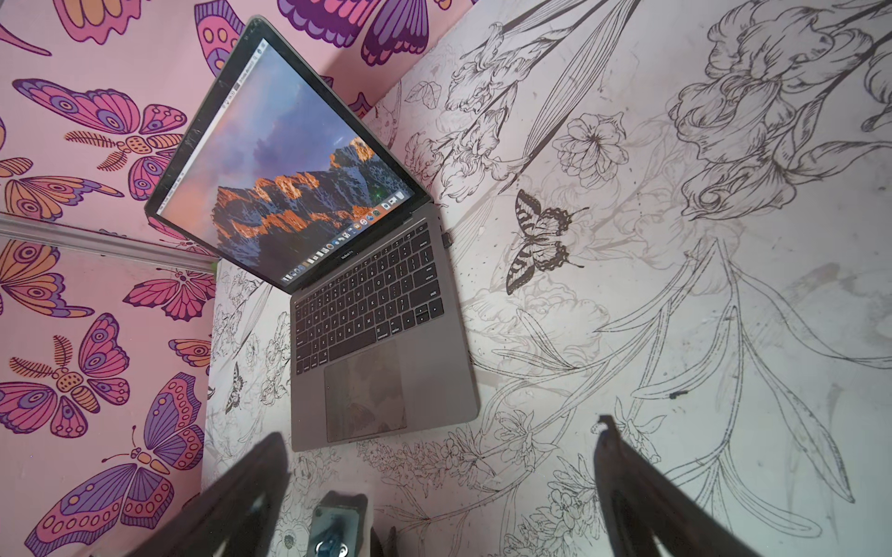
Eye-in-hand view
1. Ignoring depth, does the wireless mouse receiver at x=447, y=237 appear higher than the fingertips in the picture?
Yep.
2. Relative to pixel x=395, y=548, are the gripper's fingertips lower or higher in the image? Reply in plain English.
The gripper's fingertips are higher in the image.
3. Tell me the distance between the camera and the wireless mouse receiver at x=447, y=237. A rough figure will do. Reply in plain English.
The camera sees the wireless mouse receiver at x=447, y=237 at a depth of 33 cm.
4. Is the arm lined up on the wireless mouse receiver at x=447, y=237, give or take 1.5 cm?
Nope.
